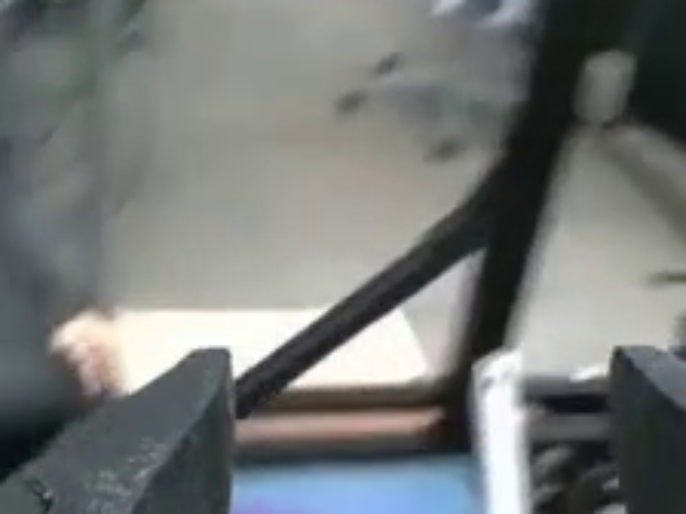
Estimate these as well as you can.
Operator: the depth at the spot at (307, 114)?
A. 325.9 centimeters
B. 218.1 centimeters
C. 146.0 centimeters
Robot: A. 325.9 centimeters
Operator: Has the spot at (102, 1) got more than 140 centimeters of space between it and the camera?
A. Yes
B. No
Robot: A. Yes
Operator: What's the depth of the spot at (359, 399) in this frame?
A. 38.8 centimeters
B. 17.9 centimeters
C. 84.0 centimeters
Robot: C. 84.0 centimeters
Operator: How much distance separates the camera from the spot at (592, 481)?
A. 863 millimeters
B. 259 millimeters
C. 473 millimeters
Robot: A. 863 millimeters
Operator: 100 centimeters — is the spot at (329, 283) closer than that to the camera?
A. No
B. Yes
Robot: A. No
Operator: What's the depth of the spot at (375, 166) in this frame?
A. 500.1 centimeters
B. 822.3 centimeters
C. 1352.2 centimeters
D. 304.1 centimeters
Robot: D. 304.1 centimeters
